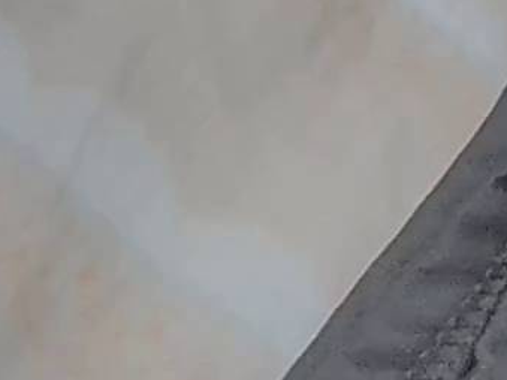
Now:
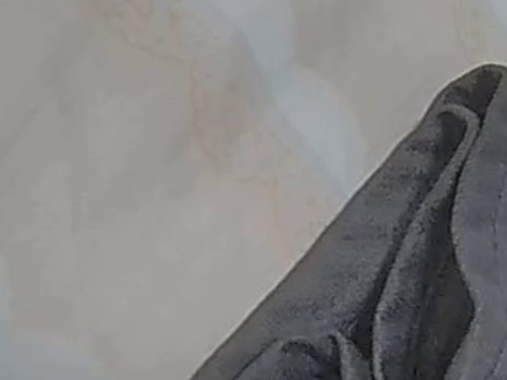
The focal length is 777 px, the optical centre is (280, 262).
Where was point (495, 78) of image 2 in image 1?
out of view
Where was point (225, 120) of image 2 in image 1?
[358, 11]
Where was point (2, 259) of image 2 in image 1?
[158, 146]
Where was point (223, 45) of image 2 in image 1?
out of view
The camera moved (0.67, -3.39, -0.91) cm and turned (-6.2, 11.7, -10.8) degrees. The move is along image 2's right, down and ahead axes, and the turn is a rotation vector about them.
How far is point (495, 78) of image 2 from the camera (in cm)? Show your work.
Same point in image 1: out of view, so can't triangulate
Depth ≈ 17.0 cm
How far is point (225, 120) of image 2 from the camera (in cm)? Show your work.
Same point in image 1: (358, 11)
Lens distortion: too large to triangulate
Depth ≈ 14.4 cm
